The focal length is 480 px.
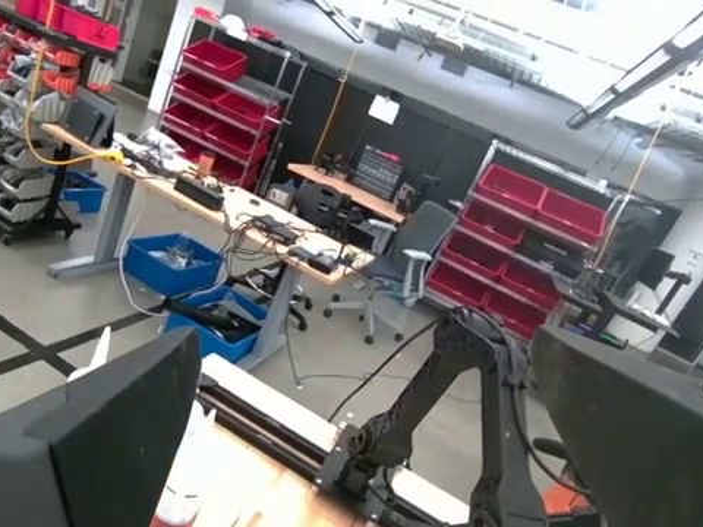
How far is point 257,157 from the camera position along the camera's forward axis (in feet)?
17.354

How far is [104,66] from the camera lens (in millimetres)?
2798

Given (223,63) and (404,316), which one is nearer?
(404,316)

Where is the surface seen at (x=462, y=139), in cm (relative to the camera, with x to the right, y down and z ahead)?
(115.7, -130.4, 506.7)

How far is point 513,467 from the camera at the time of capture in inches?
21.13

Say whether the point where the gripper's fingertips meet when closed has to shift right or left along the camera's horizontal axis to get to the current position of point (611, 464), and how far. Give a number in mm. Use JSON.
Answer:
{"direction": "right", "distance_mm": 41}

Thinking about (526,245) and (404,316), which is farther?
(526,245)

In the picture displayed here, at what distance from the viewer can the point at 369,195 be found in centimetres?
507.4

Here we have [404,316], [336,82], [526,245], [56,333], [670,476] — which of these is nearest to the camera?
[670,476]

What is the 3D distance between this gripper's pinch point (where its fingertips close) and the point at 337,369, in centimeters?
311.1

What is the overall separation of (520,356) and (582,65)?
4661 millimetres

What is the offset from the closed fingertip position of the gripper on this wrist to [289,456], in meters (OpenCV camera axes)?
(-0.119, 0.332, 0.747)

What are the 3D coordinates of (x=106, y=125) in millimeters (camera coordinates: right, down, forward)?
(-1329, -749, 2492)

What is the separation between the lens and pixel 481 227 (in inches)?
191.27

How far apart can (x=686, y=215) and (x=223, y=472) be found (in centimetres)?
491.1

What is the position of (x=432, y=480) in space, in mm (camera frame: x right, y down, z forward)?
(430, 1161, 2530)

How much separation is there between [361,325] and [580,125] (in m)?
2.971

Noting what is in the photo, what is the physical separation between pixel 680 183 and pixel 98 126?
16.015ft

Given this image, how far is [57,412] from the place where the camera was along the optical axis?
63 millimetres

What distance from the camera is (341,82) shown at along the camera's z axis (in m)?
5.249

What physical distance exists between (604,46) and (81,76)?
3.996 metres

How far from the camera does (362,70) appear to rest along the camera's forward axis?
17.321ft

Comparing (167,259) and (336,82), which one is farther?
(336,82)

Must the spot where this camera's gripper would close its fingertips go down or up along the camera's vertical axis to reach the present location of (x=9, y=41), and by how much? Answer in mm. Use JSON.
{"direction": "up", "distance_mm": 1290}

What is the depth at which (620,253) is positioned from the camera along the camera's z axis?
4.485m

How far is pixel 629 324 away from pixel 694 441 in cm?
467.5

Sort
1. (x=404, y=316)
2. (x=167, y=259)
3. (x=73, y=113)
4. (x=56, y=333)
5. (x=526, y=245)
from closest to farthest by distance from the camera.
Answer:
(x=56, y=333) → (x=73, y=113) → (x=167, y=259) → (x=404, y=316) → (x=526, y=245)
